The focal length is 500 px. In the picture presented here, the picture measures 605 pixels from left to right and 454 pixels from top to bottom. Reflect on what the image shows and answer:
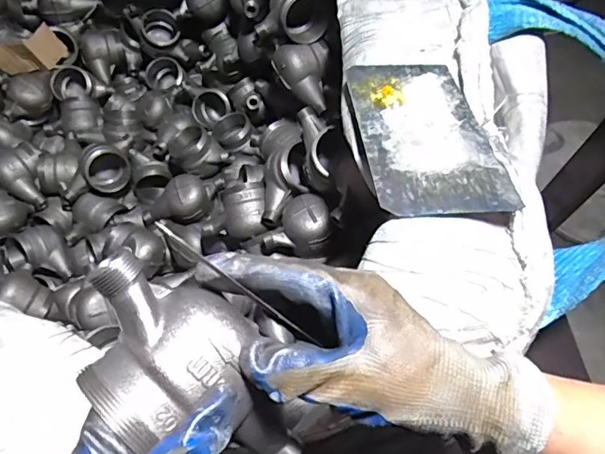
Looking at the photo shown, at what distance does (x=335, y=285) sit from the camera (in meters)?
0.252

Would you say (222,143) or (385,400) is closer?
(385,400)

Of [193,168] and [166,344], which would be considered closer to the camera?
[166,344]

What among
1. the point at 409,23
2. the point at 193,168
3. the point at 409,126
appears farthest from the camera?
the point at 193,168

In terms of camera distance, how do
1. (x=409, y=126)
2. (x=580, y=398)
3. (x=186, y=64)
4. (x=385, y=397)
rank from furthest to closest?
(x=186, y=64)
(x=409, y=126)
(x=580, y=398)
(x=385, y=397)

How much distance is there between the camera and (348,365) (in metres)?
0.235

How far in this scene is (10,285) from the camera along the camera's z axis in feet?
2.606

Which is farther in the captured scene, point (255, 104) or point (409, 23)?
point (255, 104)

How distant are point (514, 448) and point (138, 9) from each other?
1.052 m

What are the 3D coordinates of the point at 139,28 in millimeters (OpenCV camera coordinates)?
(-332, -404, 1020)

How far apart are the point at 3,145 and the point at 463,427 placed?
1.000 metres

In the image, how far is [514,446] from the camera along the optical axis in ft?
0.807

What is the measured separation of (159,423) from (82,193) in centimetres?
78.5

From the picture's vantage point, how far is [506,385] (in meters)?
0.245

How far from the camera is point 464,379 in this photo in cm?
23.9

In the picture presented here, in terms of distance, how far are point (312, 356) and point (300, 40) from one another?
0.635 metres

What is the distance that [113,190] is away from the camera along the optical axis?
3.016ft

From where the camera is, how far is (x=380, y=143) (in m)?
0.461

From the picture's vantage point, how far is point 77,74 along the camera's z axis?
102.9 cm

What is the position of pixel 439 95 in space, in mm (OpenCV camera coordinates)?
(143, -137, 522)

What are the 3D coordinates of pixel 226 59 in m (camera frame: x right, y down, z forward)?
(-0.144, -0.316, 0.946)

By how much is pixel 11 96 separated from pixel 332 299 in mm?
962

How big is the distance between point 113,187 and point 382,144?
62.4 cm
